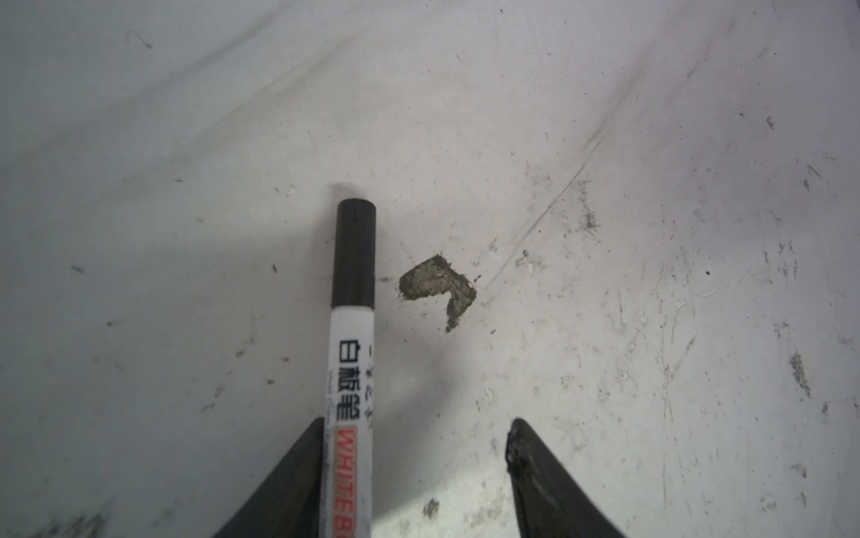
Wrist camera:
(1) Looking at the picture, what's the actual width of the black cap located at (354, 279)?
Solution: 1.3 cm
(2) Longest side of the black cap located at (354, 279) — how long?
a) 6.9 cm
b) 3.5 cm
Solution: b) 3.5 cm
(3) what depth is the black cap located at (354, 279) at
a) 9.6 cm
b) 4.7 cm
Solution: a) 9.6 cm
